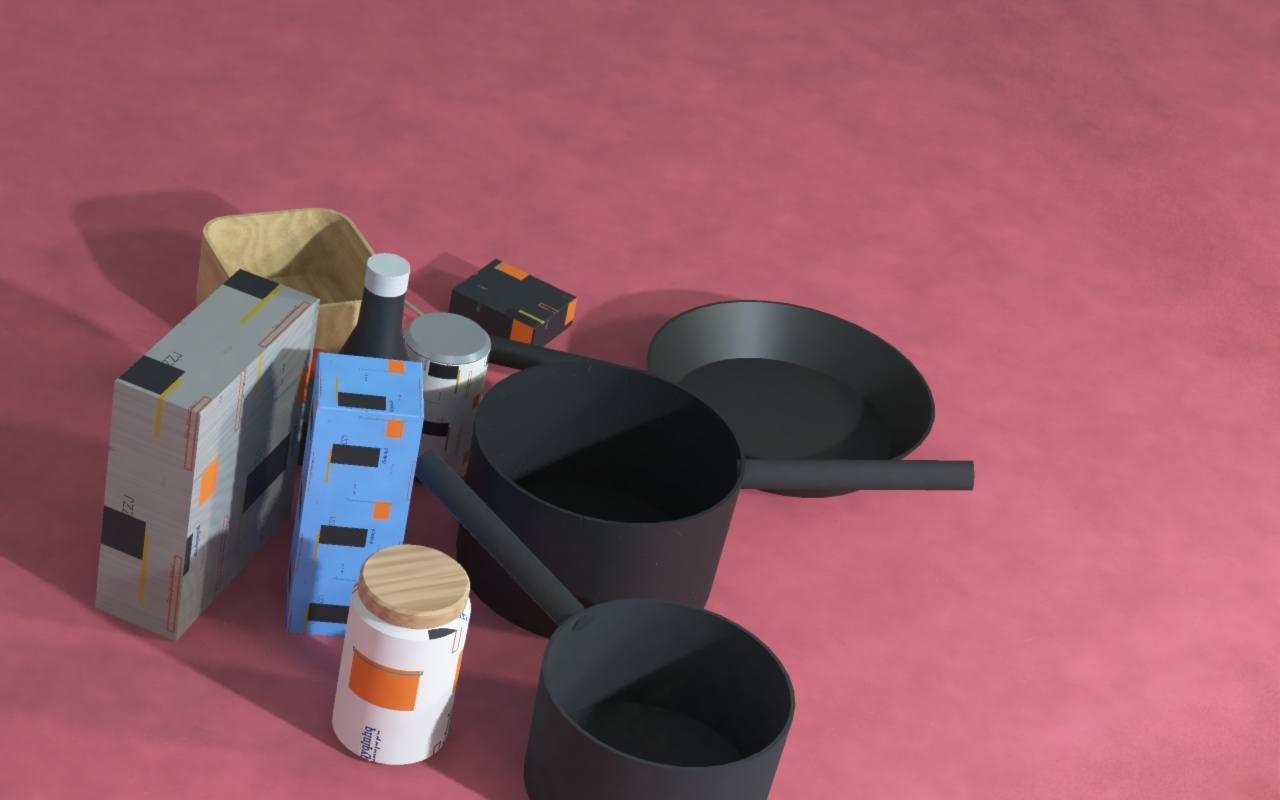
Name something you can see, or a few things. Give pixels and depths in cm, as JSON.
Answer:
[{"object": "box", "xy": [351, 482], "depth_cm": 180.9}]

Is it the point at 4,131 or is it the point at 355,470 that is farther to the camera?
the point at 4,131

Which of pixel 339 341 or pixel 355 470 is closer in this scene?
pixel 355 470

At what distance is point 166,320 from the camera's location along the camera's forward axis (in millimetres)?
2168

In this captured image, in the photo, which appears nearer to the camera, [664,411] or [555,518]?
[555,518]

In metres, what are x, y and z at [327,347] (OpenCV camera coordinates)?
(-0.249, -0.042, 2.130)

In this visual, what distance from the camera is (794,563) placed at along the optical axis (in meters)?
2.054

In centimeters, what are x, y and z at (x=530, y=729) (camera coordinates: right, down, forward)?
(-7.3, 22.1, 179.5)

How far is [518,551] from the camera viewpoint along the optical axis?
183.1cm

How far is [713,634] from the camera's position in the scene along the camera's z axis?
1.838 metres

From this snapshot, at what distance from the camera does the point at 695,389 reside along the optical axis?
2218 mm

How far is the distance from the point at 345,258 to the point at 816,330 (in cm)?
40.2

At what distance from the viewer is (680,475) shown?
2045 millimetres

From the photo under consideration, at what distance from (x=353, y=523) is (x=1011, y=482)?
2.043 ft

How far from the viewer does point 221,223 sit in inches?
85.99

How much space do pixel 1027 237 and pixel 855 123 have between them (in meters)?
0.233

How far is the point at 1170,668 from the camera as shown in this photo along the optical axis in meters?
2.033

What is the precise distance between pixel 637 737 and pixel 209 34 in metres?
1.017
